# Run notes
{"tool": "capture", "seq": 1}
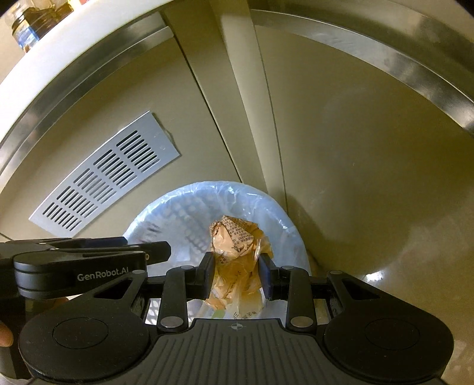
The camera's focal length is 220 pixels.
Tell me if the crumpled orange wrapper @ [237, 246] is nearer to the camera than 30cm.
Yes.
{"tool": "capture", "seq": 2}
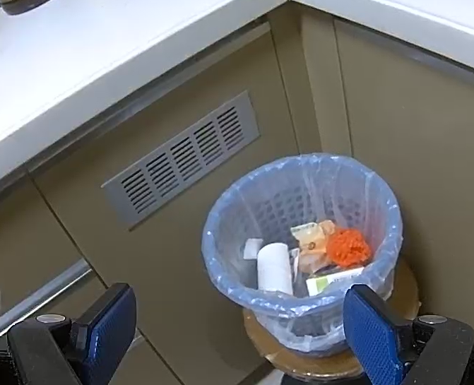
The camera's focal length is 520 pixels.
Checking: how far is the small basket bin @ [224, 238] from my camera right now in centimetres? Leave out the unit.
69.0
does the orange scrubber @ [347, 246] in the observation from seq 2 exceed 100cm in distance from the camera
No.
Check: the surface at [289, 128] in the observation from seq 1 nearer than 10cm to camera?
No.
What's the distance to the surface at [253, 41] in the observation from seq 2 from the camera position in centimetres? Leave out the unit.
64.4
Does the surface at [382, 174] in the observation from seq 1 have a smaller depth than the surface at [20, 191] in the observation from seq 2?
Yes.
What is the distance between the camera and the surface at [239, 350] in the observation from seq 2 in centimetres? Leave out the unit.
99.1
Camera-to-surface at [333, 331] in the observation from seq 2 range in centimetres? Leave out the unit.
59.9
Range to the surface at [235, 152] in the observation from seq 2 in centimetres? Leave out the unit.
72.3
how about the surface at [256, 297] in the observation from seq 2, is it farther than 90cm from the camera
No.
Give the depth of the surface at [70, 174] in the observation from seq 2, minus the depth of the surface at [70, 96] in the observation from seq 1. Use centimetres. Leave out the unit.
43.6
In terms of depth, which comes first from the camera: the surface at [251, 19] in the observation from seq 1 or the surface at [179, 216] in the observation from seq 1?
surface at [251, 19] in the observation from seq 1
